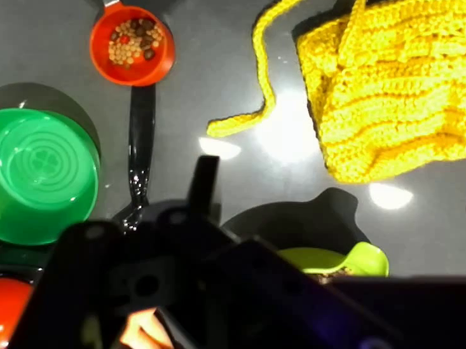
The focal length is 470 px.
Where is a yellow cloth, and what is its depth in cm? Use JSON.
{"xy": [409, 89], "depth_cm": 37.6}
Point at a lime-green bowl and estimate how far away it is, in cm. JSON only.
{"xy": [367, 260], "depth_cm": 43.5}
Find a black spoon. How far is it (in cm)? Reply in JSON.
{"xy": [142, 145], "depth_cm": 43.0}
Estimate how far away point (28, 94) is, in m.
0.417
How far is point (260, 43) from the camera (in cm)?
40.4
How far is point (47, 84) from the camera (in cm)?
41.5
